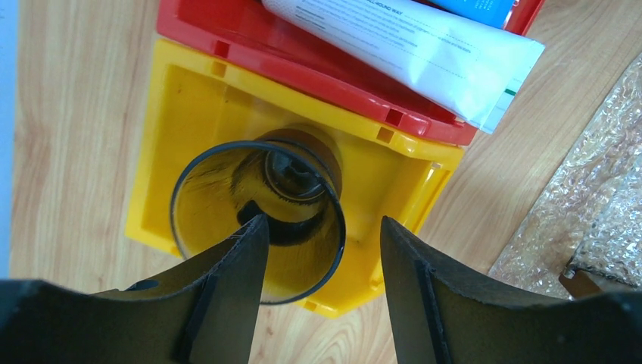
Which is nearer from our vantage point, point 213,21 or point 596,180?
point 213,21

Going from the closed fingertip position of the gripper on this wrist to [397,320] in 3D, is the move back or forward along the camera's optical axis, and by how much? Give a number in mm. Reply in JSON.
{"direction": "back", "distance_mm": 35}

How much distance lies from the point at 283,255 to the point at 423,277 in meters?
0.12

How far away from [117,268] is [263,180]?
0.18 m

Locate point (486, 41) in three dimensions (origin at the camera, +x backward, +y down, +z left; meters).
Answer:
(-0.165, -0.073, -0.081)

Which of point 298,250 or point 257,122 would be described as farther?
point 257,122

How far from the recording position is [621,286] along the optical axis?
0.784 ft

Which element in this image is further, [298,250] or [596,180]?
[596,180]

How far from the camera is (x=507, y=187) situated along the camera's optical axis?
0.789ft

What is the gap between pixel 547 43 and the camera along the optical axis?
8.14 inches

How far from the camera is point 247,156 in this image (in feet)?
0.65

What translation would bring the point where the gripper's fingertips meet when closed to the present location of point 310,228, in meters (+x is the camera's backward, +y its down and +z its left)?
(-0.055, 0.010, 0.009)

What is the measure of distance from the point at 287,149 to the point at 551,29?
0.626 feet

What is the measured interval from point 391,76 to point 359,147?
69 mm

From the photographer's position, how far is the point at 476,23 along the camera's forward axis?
0.17m

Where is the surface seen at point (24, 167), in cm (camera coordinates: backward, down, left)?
(-28.5, -1.5, 26.6)

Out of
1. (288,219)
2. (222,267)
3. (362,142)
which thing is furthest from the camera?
(362,142)

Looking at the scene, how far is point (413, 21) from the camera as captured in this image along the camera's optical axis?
17.0 centimetres

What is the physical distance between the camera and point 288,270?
177mm

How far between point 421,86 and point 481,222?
0.13m

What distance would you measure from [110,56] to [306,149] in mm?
187

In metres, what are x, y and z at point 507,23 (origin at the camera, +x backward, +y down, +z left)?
(-0.167, -0.083, -0.093)

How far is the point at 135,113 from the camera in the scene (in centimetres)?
25.6

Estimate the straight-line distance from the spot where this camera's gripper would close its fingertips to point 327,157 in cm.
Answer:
5.2

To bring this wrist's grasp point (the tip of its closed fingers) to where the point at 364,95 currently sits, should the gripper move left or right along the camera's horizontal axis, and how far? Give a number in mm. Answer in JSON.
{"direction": "right", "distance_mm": 19}

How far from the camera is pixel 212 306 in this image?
0.07 metres

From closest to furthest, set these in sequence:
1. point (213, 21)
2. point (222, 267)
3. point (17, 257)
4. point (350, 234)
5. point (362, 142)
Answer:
point (222, 267)
point (213, 21)
point (362, 142)
point (350, 234)
point (17, 257)
